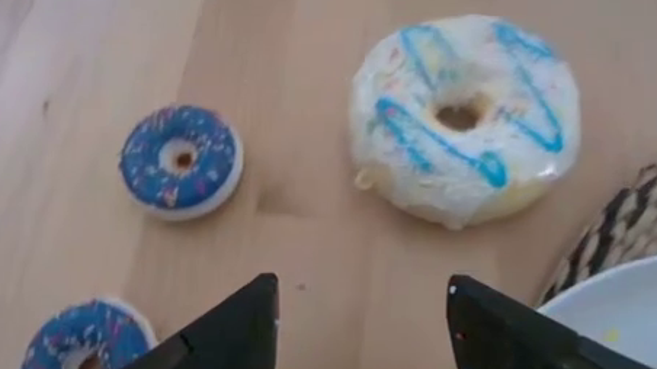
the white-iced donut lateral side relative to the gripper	right
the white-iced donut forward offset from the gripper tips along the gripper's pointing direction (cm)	8
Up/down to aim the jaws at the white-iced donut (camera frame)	up
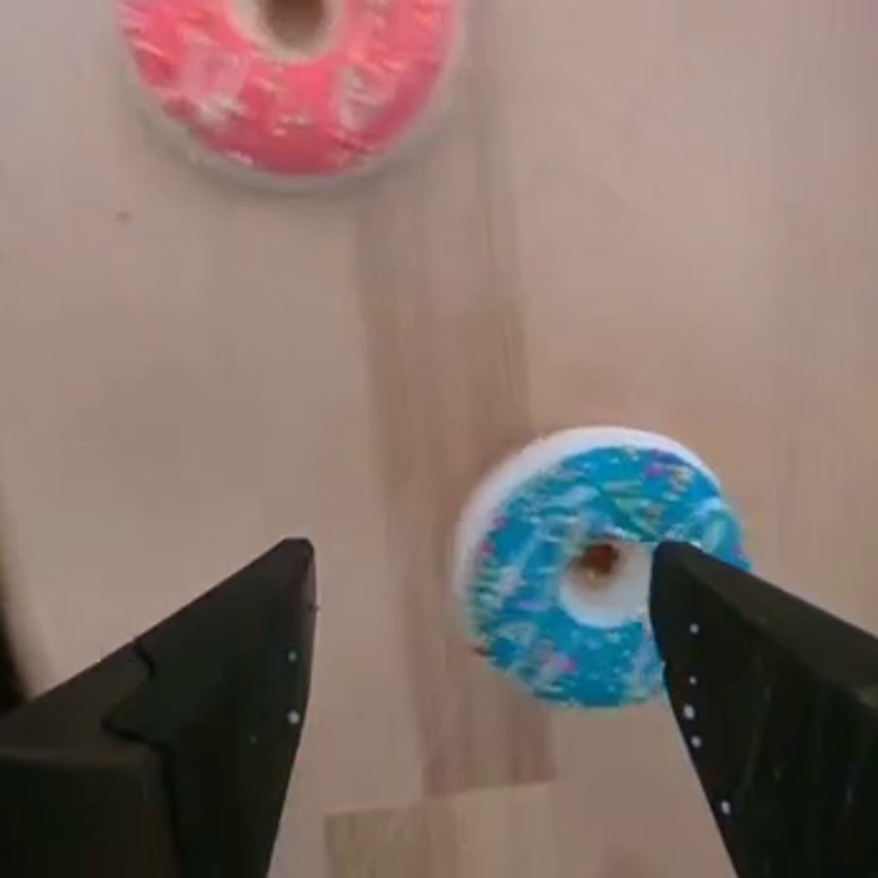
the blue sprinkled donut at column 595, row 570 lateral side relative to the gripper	right
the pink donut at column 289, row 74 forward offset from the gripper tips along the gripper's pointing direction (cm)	2
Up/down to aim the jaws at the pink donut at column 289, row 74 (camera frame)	up
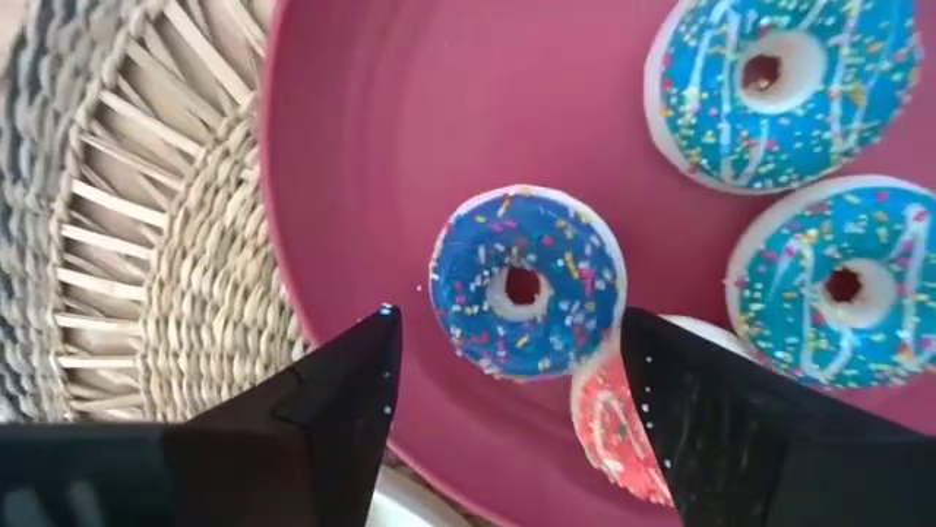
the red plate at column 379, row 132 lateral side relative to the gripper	left
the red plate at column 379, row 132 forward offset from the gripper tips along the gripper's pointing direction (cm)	3
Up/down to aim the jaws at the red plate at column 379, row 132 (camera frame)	up
